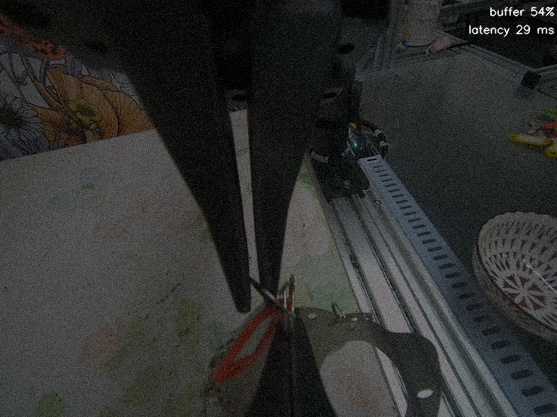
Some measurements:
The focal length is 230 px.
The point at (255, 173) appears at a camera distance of 6.6 cm.
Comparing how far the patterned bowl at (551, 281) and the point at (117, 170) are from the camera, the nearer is the patterned bowl at (551, 281).
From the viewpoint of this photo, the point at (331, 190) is 35.4 cm away.
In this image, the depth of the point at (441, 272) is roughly 25.7 cm.
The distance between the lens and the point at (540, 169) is 32.0 cm.
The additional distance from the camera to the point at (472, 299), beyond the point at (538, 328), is 6.9 cm.
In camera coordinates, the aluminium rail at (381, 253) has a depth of 28.5 cm.
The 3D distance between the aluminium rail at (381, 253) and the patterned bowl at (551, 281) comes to 15.2 cm.
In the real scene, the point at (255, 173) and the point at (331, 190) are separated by 30.2 cm, point to point.
